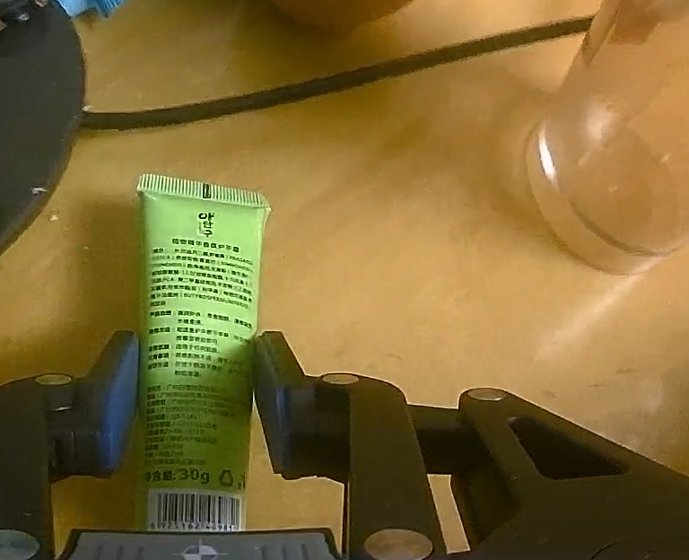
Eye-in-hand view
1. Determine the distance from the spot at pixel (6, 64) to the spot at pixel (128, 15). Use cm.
approx 5.3 cm
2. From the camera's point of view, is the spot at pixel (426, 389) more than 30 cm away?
No
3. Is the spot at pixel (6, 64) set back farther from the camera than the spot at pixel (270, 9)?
No
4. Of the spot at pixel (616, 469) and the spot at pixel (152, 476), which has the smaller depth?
The spot at pixel (616, 469) sits closer.
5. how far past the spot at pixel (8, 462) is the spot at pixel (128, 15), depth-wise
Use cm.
My estimate is 10.7 cm.
